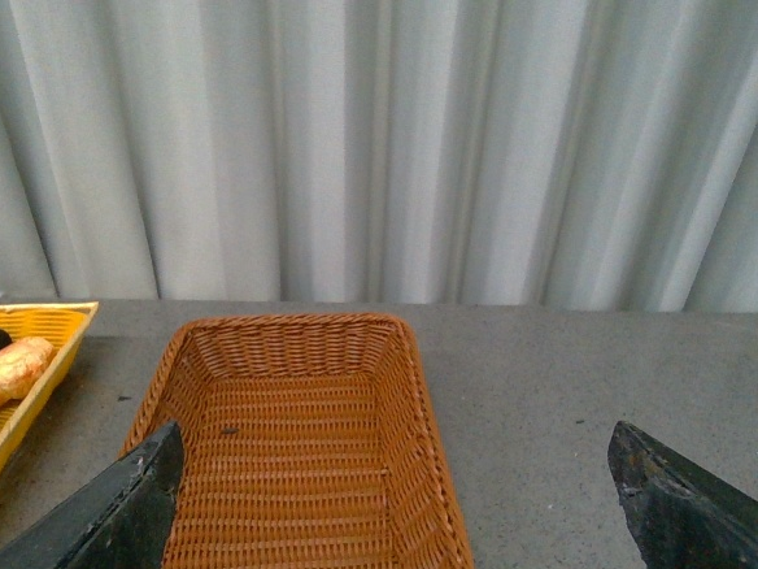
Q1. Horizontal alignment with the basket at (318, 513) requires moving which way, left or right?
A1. Left.

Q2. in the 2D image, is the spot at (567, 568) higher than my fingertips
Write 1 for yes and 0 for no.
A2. 0.

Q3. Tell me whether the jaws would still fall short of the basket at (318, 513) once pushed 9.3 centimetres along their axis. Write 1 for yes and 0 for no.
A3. 1

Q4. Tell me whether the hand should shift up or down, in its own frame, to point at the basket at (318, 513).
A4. Down.

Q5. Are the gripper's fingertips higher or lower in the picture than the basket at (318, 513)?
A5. Higher.

